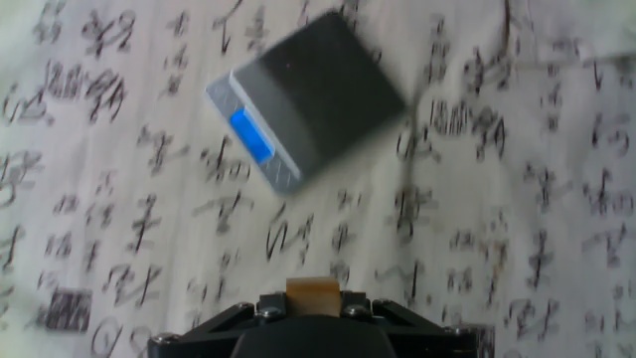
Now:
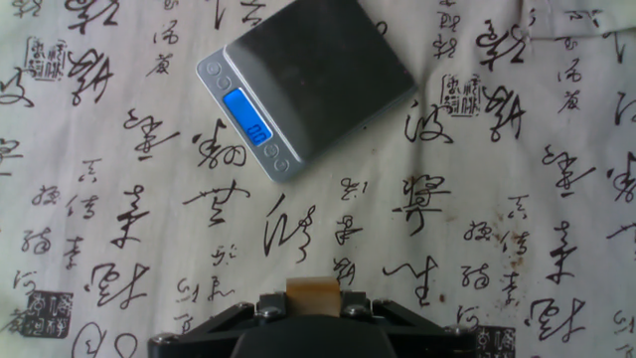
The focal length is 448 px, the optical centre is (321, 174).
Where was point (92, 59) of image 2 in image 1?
[108, 80]
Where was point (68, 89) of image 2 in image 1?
[85, 108]
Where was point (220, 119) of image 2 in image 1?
[226, 136]
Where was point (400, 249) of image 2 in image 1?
[391, 254]
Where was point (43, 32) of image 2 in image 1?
[62, 56]
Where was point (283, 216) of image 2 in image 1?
[284, 224]
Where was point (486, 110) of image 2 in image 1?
[472, 131]
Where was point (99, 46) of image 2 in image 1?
[114, 69]
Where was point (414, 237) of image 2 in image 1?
[404, 244]
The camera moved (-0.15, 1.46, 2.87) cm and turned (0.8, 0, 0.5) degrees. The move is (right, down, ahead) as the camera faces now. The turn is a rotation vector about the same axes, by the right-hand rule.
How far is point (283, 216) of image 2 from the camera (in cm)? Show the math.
Match in image 1: (284, 224)
Lens distortion: small
Corrected for the turn = (284, 224) rotated by (-0.8, 0, -0.5) degrees = (284, 231)
Shift in y = 231 − 216 = 15 px
Pixels from centre = 231 − 174 = 57 px
Depth = (focal length × move down − pixels from centre × move ahead) / shift = (448 × 1.46 − 57 × 2.87) / 15 = (654.08 − 163.59) / 15 = 490.49 / 15 = 32.7 cm
